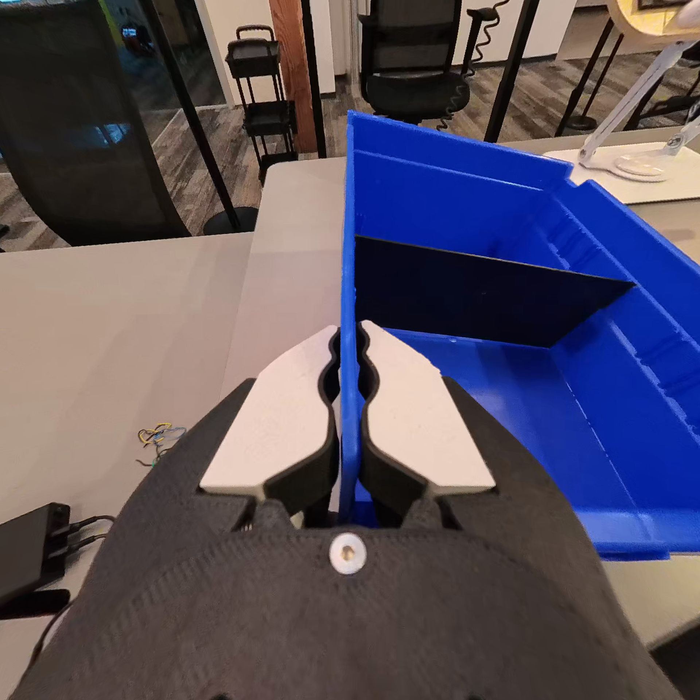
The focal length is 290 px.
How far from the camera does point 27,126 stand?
693mm

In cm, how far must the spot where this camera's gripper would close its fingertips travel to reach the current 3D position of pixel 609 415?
19.5

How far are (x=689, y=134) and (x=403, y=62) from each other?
178.4 cm

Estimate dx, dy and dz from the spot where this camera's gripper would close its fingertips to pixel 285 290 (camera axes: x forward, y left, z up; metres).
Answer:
(0.188, 0.073, 0.057)

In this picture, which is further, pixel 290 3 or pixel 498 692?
pixel 290 3

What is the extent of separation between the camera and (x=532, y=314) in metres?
0.22

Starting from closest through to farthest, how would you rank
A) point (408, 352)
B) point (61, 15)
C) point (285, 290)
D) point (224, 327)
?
point (408, 352)
point (285, 290)
point (224, 327)
point (61, 15)

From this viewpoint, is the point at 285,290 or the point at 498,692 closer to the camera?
the point at 498,692

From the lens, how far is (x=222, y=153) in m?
2.51

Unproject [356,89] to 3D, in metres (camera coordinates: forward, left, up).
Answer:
(3.329, -0.068, 2.949)

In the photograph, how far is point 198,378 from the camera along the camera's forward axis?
16.39 inches

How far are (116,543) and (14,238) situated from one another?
9.491ft

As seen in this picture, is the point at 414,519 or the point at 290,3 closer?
the point at 414,519

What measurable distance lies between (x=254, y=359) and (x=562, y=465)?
25.5 cm

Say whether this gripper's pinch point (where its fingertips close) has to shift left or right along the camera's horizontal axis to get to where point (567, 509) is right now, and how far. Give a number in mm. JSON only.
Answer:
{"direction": "right", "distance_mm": 43}

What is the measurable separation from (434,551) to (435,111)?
6.102 feet

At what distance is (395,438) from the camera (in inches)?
2.89

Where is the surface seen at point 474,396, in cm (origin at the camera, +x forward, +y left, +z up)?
(21.7, -9.2, -3.4)

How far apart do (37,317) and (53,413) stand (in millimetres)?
227

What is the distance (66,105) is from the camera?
65.0 cm

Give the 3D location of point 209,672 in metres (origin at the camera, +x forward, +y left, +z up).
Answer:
(0.038, 0.018, -0.042)

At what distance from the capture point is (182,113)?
10.372 ft

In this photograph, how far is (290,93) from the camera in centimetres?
210.1

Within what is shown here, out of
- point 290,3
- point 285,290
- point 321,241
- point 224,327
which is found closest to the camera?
point 285,290

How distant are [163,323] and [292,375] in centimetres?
48.4

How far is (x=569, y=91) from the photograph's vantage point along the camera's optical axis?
295.1cm

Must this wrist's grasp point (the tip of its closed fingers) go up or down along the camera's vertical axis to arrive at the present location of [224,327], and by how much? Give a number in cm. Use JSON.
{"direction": "up", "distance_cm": 2.5}
